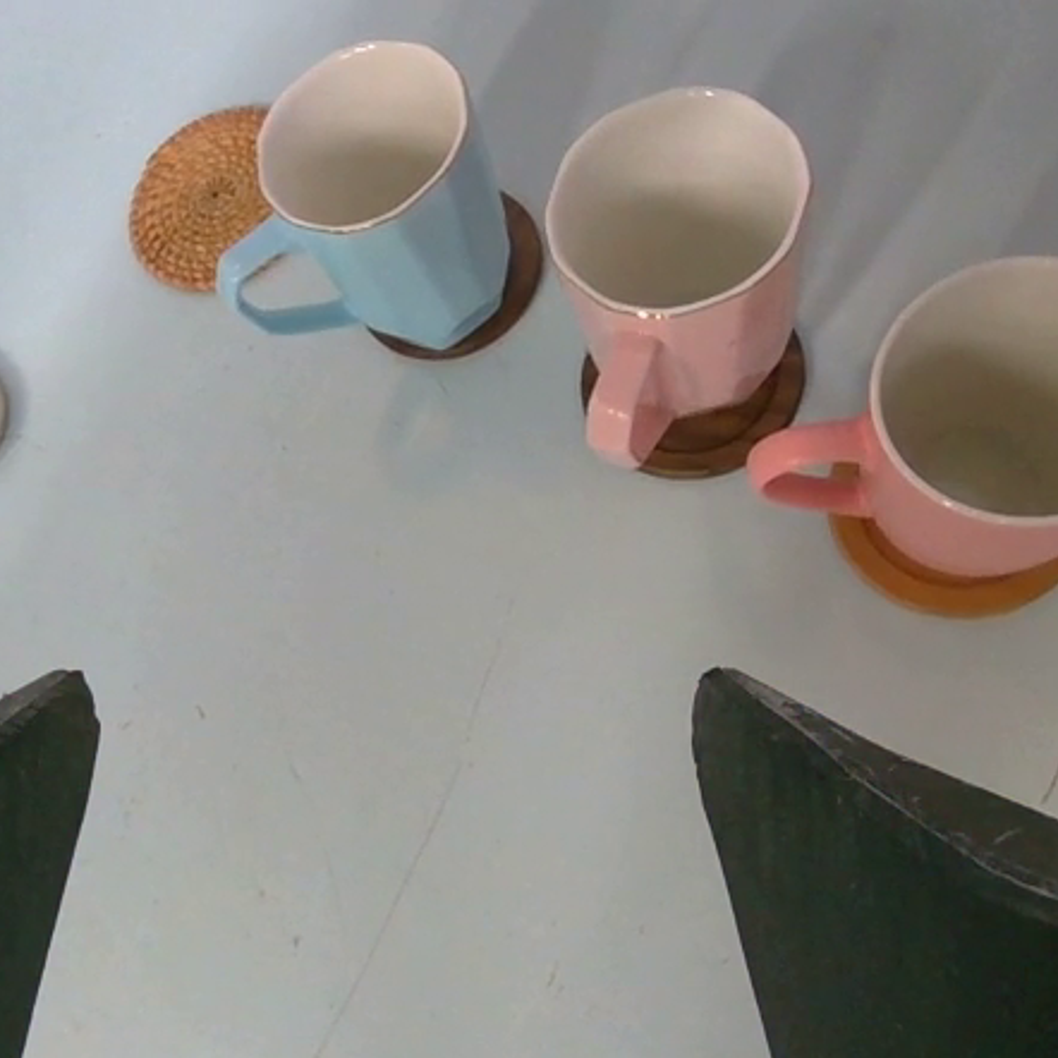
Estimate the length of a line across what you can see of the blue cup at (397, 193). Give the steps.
Real size ~ 9.2 cm
Edges: (262, 181), (501, 203)
Size in pixels = sqrt((501 - 262)**2 + (203 - 181)**2) = 240 px
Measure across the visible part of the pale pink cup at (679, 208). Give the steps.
Real size ~ 10.9 cm
Edges: (658, 96), (717, 406)
Size in pixels = sqrt((717 - 658)**2 + (406 - 96)**2) = 316 px
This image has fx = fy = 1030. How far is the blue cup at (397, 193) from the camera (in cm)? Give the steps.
Depth = focal length * real size / size in pixels = 1030 * 9.2 / 240 = 39.5 cm
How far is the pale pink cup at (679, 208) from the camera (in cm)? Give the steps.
Depth = focal length * real size / size in pixels = 1030 * 10.9 / 316 = 35.5 cm
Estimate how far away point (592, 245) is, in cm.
35.7
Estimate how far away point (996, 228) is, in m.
0.41
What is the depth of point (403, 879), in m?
0.42
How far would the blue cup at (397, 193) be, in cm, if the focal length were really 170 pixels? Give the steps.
Depth = focal length * real size / size in pixels = 170 * 9.2 / 240 = 6.5 cm
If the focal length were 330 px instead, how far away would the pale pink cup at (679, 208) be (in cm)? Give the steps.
Depth = focal length * real size / size in pixels = 330 * 10.9 / 316 = 11.4 cm
